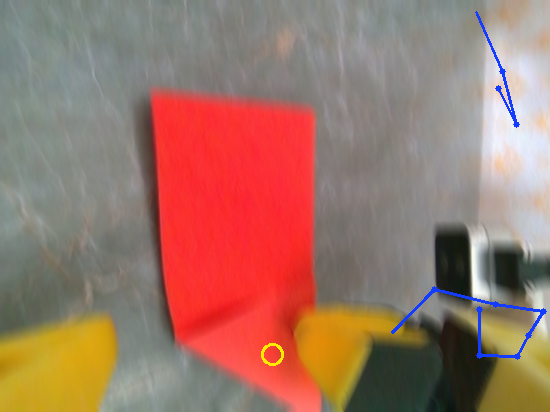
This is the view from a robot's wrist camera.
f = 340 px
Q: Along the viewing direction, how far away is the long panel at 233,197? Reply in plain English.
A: Roughly 15.4 cm.
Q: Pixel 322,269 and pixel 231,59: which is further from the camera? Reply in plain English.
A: pixel 322,269
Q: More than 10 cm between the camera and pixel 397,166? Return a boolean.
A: True
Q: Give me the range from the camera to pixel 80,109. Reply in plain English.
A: Close to 10.9 cm.
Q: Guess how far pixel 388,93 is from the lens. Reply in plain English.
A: I'd estimate 29.0 cm.
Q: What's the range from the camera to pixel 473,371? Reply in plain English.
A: Approximately 7.8 cm.
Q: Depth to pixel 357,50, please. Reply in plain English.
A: About 24.7 cm from the camera.
